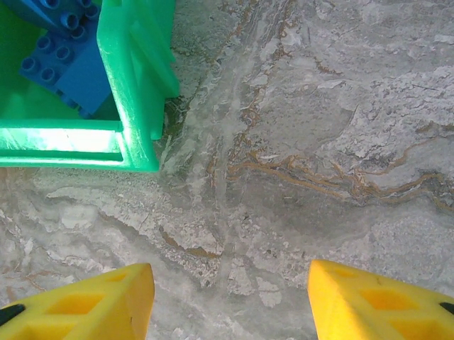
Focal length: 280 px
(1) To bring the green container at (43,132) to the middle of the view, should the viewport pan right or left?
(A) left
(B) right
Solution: A
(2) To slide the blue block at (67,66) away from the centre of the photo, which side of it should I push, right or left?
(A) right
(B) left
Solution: A
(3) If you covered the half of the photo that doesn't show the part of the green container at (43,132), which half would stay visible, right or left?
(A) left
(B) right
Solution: A
